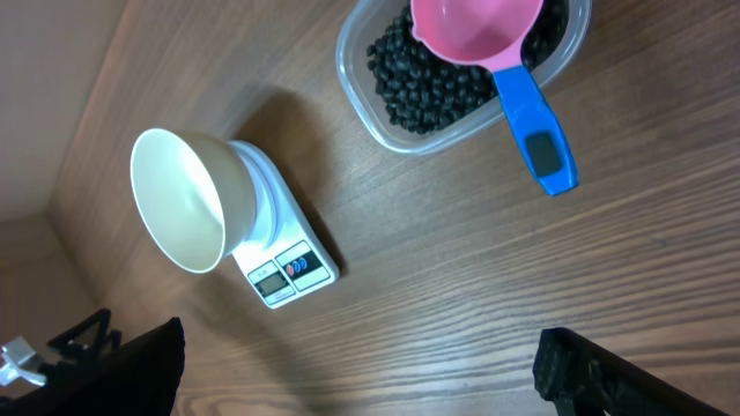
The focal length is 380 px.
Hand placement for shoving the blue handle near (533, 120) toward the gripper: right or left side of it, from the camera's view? right
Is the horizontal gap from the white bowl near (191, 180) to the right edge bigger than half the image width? yes
